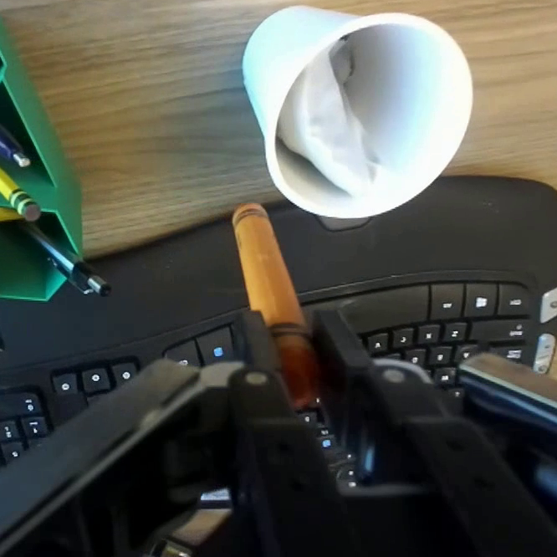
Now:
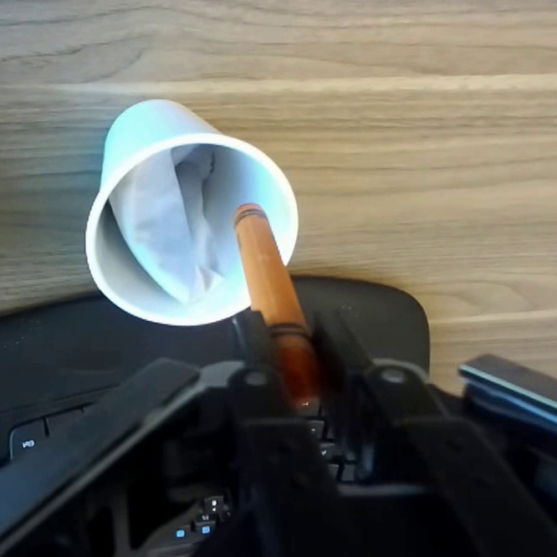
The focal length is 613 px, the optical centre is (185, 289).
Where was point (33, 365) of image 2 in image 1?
[184, 287]
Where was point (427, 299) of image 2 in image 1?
out of view
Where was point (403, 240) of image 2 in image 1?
[543, 130]
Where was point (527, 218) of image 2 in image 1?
out of view
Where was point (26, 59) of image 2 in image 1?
out of view
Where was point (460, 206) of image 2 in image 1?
out of view
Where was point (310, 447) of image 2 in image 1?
on the gripper
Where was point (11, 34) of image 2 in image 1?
out of view
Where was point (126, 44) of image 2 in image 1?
out of view
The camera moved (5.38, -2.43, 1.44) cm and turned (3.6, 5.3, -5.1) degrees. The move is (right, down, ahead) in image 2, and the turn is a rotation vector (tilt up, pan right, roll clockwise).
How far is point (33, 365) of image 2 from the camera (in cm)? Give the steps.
Match in image 1: (184, 287)
Lens distortion: small
Corrected for the turn = (184, 287) rotated by (-3.6, -5.3, 5.1) degrees = (126, 323)
Shift in x = 126 - 33 = 93 px
Pixels from centre = 126 - 185 = -59 px
Depth = (focal length · move right - pixels from centre · move ahead) / shift = (613 · 5.38 - (-59) · 1.44) / 93 = (3297.94 - (-84.96)) / 93 = 3382.9 / 93 = 36.4 cm
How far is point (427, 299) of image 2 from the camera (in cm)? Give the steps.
Match in image 1: out of view, so can't triangulate
Estimated depth ≈ 42.2 cm
